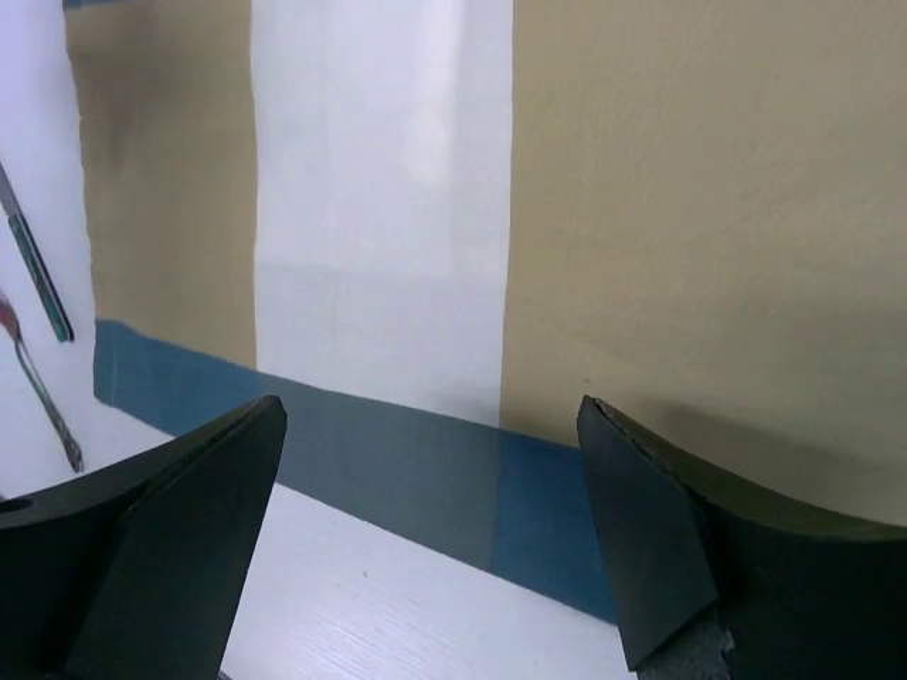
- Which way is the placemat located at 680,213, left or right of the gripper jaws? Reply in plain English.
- To line up with the placemat located at 680,213, the gripper must shift right.
